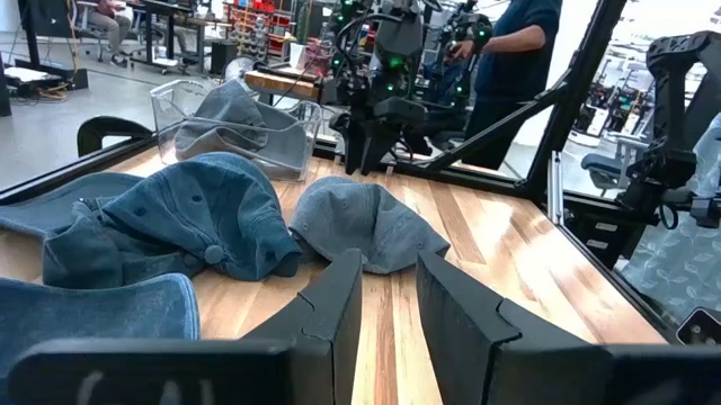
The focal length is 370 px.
[INFO] the hat at (352, 215) depth along approach from the fingertips (millimetres): 298
[INFO] required lateral move for the hat at (352, 215): left
